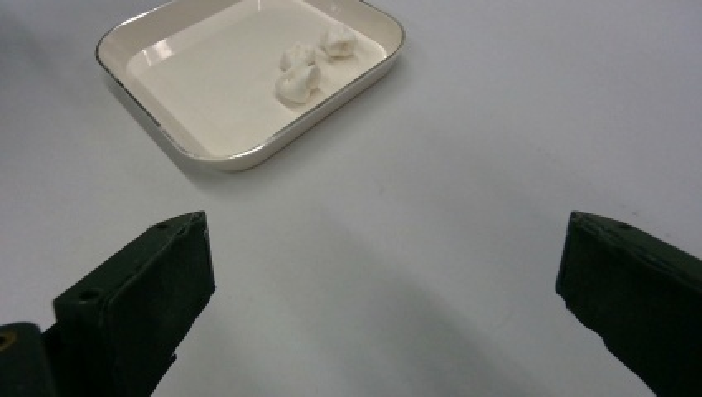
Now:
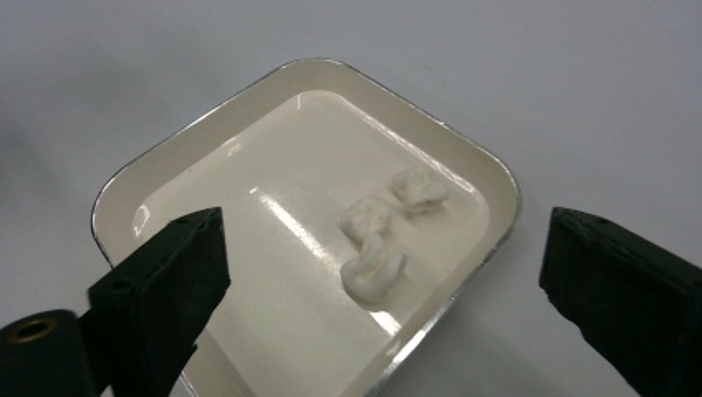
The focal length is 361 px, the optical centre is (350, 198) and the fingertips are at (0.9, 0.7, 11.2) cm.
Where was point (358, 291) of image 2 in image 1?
[284, 92]
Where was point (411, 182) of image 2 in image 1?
[331, 32]
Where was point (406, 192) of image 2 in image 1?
[327, 40]
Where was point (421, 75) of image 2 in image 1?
out of view
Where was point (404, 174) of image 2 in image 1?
[327, 30]
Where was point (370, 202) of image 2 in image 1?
[299, 43]
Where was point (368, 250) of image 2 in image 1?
[293, 66]
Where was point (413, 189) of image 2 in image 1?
[331, 36]
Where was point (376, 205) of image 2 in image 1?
[304, 45]
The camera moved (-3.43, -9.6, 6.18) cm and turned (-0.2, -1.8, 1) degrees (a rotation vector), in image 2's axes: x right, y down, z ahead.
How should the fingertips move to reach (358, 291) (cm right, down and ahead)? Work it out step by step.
In image 1: (284, 92)
Lens distortion: small
With the camera's turn undone = (284, 92) rotated by (0.2, 1.8, -1) degrees = (294, 92)
Disparity in y = 92 - 291 = -199 px
Pixels from centre = 92 - 198 = -106 px
Depth = (focal length × move down - pixels from centre × move ahead) / disparity = (361 × (-9.6) - (-106) × 6.18) / (-199) = (-3465.6 - (-655.08)) / (-199) = -2810.52 / (-199) = 14.1 cm
Right of the camera = (x - centre x) × depth / focal length = (358 - 350) × 14.1 / 361 = 0.3 cm
Down from the camera = (y - centre y) × depth / focal length = (291 - 198) × 14.1 / 361 = 3.6 cm
From the fingertips = (right, down, depth) - fingertips = (0.3, 3.6, 14.1) - (0.9, 0.7, 11.2) = (-0.6, 2.9, 2.9) cm
Between the fingers? no
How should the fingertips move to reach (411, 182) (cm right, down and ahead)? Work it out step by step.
In image 1: (331, 32)
Lens distortion: small
With the camera's turn undone = (331, 32) rotated by (0.2, 1.8, -1) degrees = (339, 31)
Disparity in y = 31 - 182 = -151 px
Pixels from centre = 31 - 198 = -167 px
Depth = (focal length × move down - pixels from centre × move ahead) / disparity = (361 × (-9.6) - (-167) × 6.18) / (-151) = (-3465.6 - (-1032.06)) / (-151) = -2433.54 / (-151) = 16.1 cm
Right of the camera = (x - centre x) × depth / focal length = (411 - 350) × 16.1 / 361 = 2.7 cm
Down from the camera = (y - centre y) × depth / focal length = (182 - 198) × 16.1 / 361 = -0.7 cm
From the fingertips = (right, down, depth) - fingertips = (2.7, -0.7, 16.1) - (0.9, 0.7, 11.2) = (1.8, -1.4, 4.9) cm
Between the fingers? no
